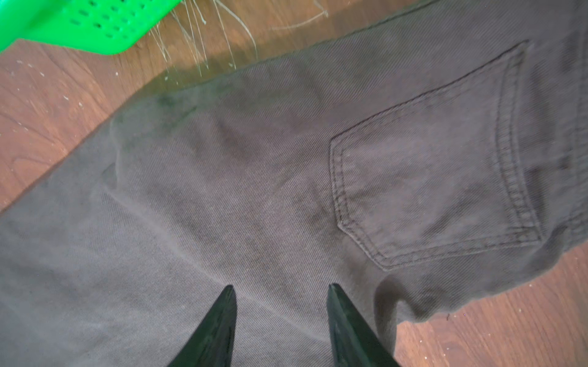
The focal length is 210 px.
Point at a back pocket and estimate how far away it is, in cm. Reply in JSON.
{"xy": [429, 191], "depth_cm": 15.6}
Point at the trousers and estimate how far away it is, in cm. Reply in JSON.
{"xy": [378, 163], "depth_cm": 15.5}
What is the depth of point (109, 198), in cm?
18.2
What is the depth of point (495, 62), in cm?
14.3
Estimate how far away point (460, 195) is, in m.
0.155
